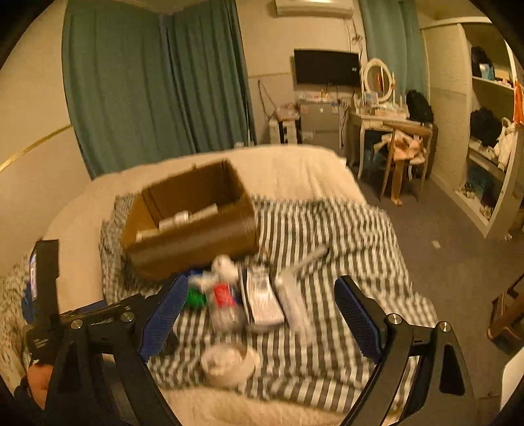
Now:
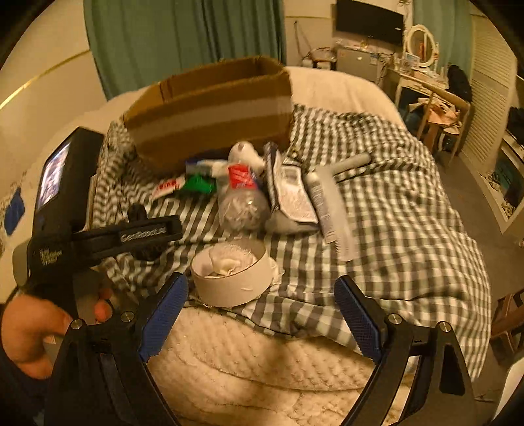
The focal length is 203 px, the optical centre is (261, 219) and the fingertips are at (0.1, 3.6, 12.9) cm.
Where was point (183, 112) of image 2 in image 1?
[171, 241]
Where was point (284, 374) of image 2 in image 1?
[270, 420]
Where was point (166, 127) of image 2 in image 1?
[158, 252]
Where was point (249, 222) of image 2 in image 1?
[234, 327]
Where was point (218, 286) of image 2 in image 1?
[221, 377]
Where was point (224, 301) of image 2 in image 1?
[225, 383]
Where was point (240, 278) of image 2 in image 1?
[234, 370]
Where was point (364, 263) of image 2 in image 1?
[319, 346]
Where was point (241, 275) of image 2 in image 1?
[234, 369]
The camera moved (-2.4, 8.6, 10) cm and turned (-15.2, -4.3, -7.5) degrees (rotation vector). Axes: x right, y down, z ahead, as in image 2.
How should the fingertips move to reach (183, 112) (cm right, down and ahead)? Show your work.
Same point in image 1: (171, 241)
Lens distortion: too large to triangulate
Depth ≈ 25.4 cm
Right of the camera ≈ -11.5 cm
Down from the camera ≈ -15.9 cm
From the fingertips = (right, down, depth) - fingertips = (-11.5, -15.9, 25.4) - (0.1, 3.6, 12.9) = (-11.6, -19.5, 12.5) cm
Between the fingers? no
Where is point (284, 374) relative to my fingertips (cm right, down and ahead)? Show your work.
Same point in image 1: (270, 420)
Lens distortion: too large to triangulate
Depth ≈ 13.0 cm
Right of the camera ≈ 1.8 cm
Down from the camera ≈ 12.6 cm
From the fingertips = (right, down, depth) - fingertips = (1.8, 12.6, 13.0) - (0.1, 3.6, 12.9) = (1.7, 9.0, 0.1) cm
Between the fingers? no
